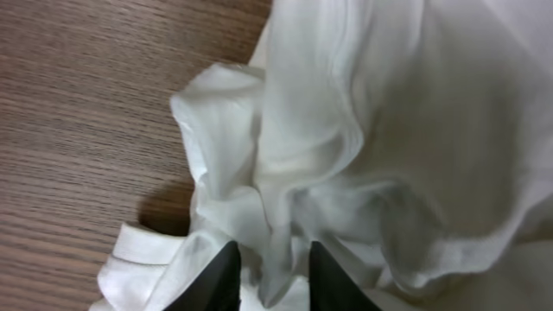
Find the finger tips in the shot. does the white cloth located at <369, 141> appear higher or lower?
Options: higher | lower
higher
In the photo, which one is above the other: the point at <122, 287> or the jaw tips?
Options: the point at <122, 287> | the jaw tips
the jaw tips
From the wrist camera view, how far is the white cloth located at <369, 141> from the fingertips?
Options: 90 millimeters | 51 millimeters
51 millimeters
